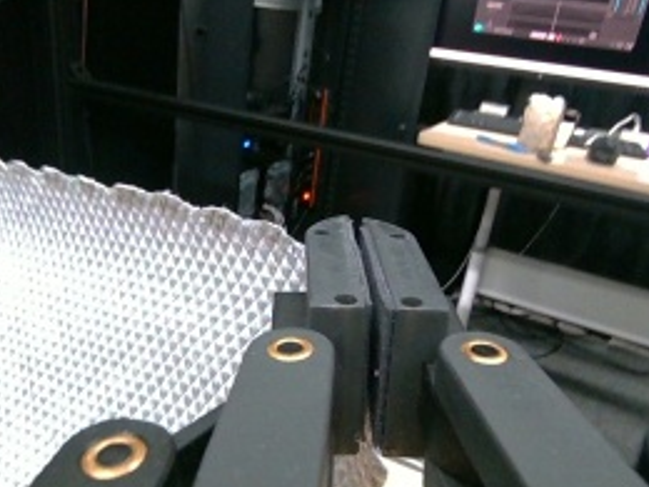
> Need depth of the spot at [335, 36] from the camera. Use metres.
1.875 metres
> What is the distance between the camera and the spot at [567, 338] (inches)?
74.4 inches
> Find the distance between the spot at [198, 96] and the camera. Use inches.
56.0 inches
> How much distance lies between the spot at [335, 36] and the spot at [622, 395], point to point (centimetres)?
146.6 centimetres
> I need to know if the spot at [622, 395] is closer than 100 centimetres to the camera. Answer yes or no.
no
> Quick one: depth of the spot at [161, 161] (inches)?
59.4 inches
